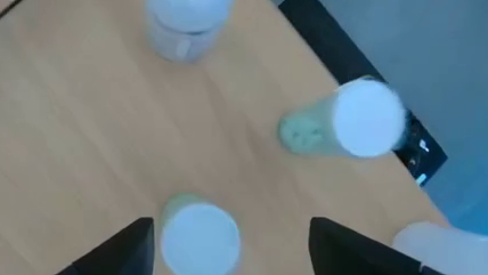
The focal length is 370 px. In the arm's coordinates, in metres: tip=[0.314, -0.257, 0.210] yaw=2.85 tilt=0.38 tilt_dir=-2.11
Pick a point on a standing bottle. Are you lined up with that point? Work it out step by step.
Standing bottle: at (200, 242)
Going straight down, the gripper lands at: (220, 234)
Gap right in the picture ≈ -0.006 m
Gap up in the picture ≈ -0.003 m
Picture right, in the arm's axes = (cos(yaw), sin(yaw)) = (cos(2.85), sin(2.85)) = (-0.958, 0.287)
Picture up, in the arm's axes = (-sin(yaw), cos(yaw)) = (-0.287, -0.958)
Move = gap right × picture right + gap up × picture up = -0.006 × (-0.958, 0.287) + (-0.003) × (-0.287, -0.958) = (0.007, 0.001) m
Goal = tip + move = (0.314, -0.257) + (0.007, 0.001) = (0.321, -0.256) m
Length of the move = √(0.007² + 0.001²) = 0.007 m
Lined up (within 0.02 m)? 0.007 < 0.02, so yes
